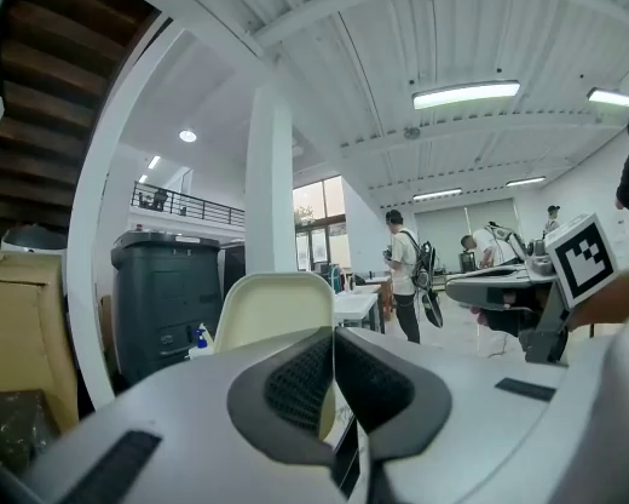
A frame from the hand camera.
Estimate how far the soap dish at pixel [270, 309] lies from the spot at [275, 97] in the physical scene. Give it in metres. Number only.

1.53

Estimate how far the spot at [167, 147] lies from the spot at [332, 110] in the physical scene. Give it in metres. Number only.

5.00

Estimate how far the spot at [328, 101] lies from the spot at [400, 189] in the physical scene. Give it in metres. Number only.

3.02

Estimate how far the spot at [398, 269] lies from the spot at [273, 102] in the physical scene. Give it in metres. Number only.

1.85

